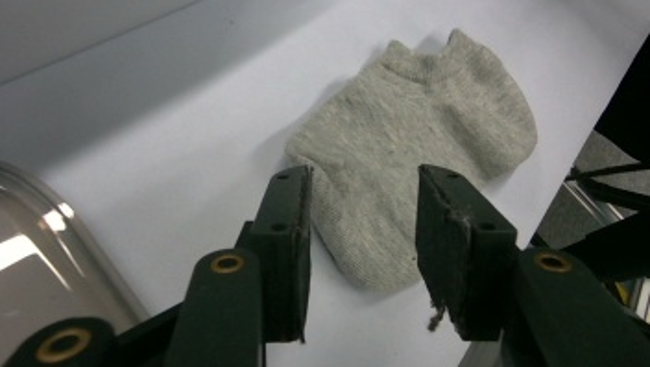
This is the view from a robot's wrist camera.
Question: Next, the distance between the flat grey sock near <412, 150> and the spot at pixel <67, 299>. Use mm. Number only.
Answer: 140

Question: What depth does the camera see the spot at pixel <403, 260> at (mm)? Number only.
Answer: 162

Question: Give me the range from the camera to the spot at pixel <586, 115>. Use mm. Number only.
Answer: 240

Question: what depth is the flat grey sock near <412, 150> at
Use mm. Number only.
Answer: 182

